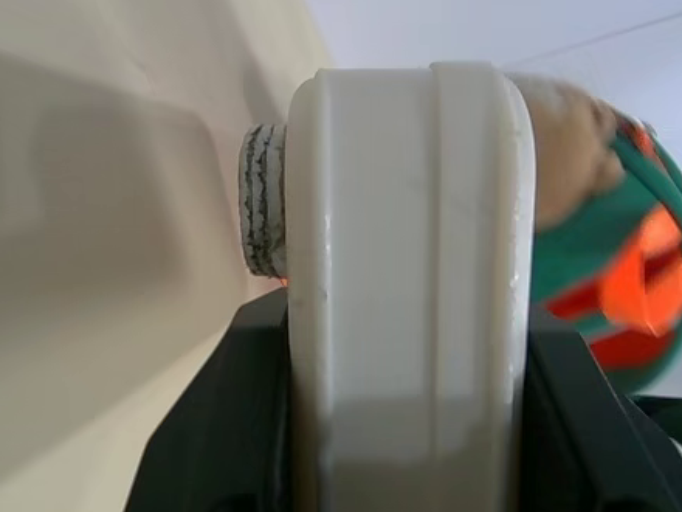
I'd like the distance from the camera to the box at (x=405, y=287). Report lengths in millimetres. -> Around 67 mm.
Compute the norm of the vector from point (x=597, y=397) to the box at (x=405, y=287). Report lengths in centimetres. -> About 2.4 cm, straight-line.
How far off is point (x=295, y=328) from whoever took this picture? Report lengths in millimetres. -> About 69 mm.
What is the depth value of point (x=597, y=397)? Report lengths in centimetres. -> 6.5 cm from the camera.
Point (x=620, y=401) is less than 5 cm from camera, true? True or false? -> false
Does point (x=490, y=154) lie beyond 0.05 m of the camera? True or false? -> true
